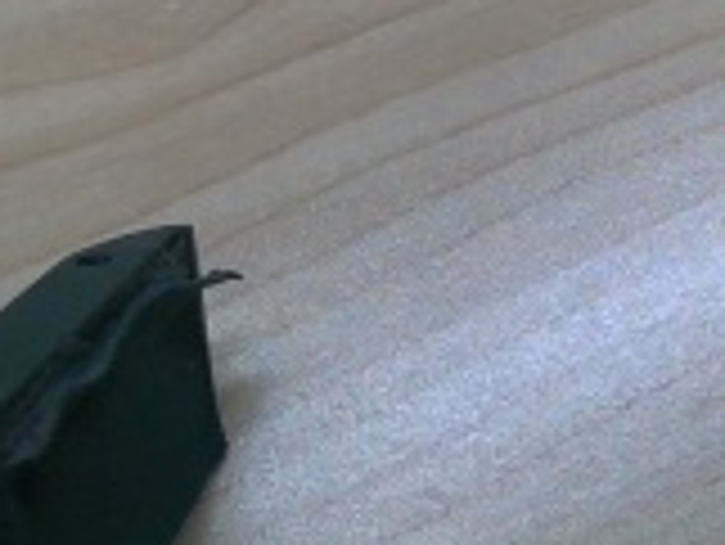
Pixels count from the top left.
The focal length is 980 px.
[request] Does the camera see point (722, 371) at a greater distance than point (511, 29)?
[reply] no
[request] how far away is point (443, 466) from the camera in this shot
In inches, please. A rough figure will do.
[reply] 4
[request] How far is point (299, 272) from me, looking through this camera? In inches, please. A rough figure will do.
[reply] 5
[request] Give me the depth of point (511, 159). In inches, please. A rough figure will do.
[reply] 5
